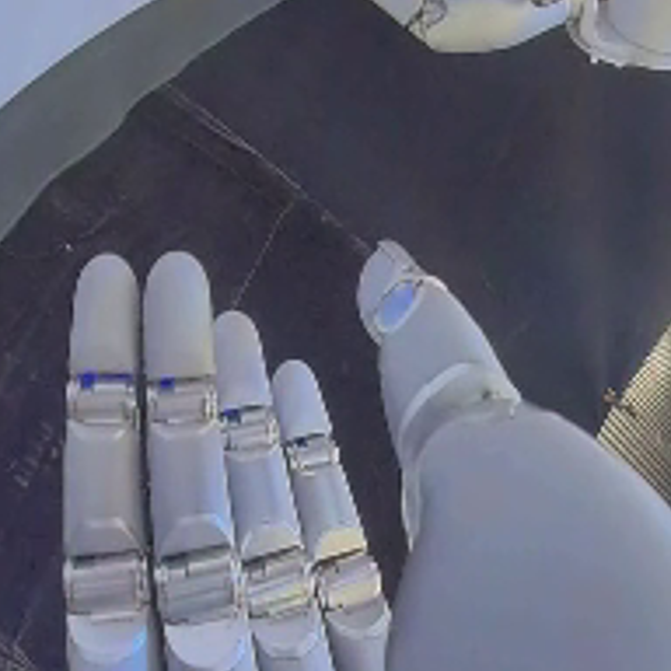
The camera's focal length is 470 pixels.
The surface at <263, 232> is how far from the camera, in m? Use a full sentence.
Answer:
The distance between the lens and the surface at <263, 232> is 0.917 m.
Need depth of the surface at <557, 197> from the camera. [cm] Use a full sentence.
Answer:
The depth of the surface at <557, 197> is 103.8 cm.
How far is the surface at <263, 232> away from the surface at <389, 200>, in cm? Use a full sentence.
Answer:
The distance from the surface at <263, 232> to the surface at <389, 200> is 28.4 cm.
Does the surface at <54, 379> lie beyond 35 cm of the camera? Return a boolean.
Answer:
True
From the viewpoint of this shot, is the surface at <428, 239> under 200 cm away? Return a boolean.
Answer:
True
